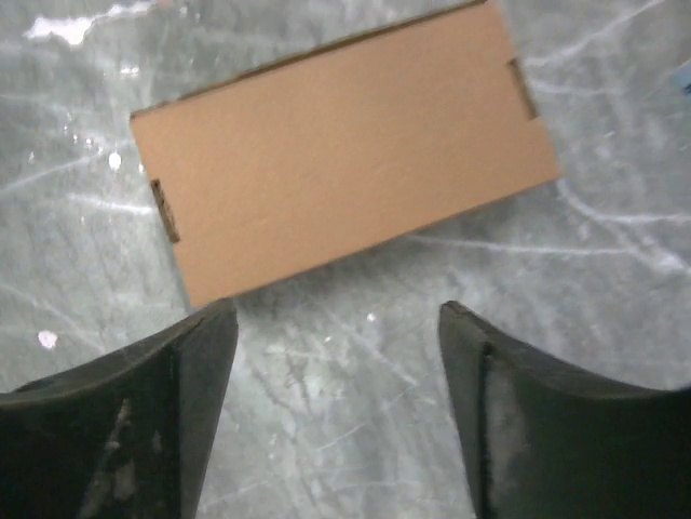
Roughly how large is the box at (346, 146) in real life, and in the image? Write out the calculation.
Real size ≈ 17.7 cm
Edge pixels: (161, 213), (522, 83)
Size in pixels = sqrt((522 - 161)^2 + (213 - 83)^2) = 384 px
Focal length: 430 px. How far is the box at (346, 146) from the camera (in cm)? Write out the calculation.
Depth = focal length * real size / size in pixels = 430 * 17.7 / 384 = 19.8 cm
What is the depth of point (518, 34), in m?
0.254
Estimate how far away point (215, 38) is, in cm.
24.6
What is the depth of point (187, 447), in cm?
10.5
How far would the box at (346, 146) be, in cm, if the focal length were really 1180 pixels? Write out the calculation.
Depth = focal length * real size / size in pixels = 1180 * 17.7 / 384 = 54.4 cm
